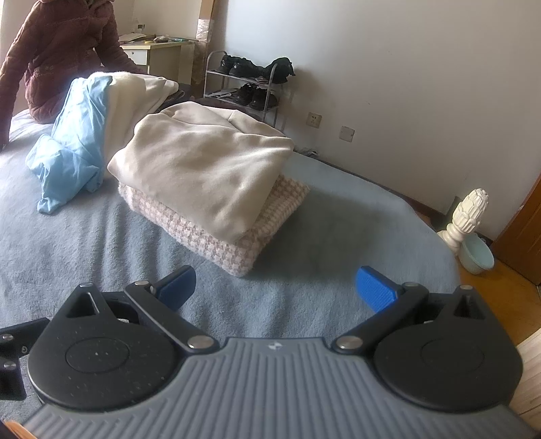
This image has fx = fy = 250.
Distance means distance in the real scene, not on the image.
Measured point to point, the spot at (201, 61) and the spot at (80, 81) are 1.13m apart.
Measured point to point, the spot at (391, 60) and the spot at (396, 233) are 1.04m apart.
Measured point to point, the spot at (375, 216) and the spot at (430, 158) are 1.00m apart.
The spot at (201, 61) appears at a camera distance of 1.33m.
The depth of the spot at (430, 158) is 1.21m.
Of the spot at (80, 81) and the spot at (184, 21), the more distant from the viewpoint is the spot at (184, 21).
In this photo, of the spot at (391, 60) and the spot at (375, 216), the one closer to the camera is the spot at (375, 216).
Relative to the camera, the spot at (396, 233) sits at a depth of 0.50m.
